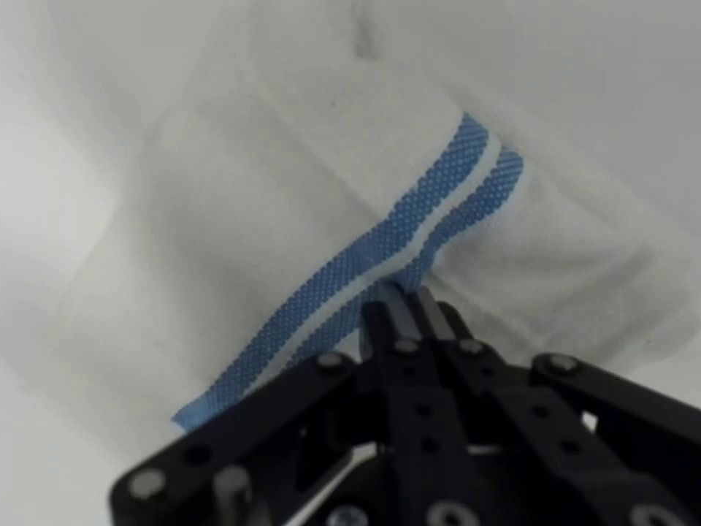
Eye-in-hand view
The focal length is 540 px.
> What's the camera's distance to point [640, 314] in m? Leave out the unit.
0.19
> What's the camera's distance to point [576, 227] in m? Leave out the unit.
0.17
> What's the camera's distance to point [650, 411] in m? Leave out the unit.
0.11
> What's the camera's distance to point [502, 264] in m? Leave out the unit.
0.17
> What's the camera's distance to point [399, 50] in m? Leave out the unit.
0.16
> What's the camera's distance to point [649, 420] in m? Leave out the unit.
0.11
